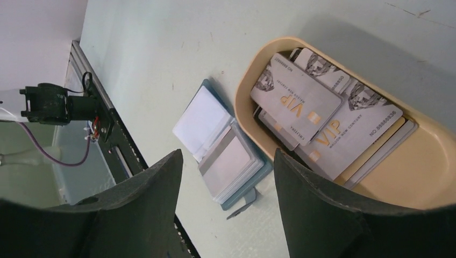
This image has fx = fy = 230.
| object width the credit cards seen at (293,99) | 5 cm |
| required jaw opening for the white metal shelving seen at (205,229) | White metal shelving not visible |
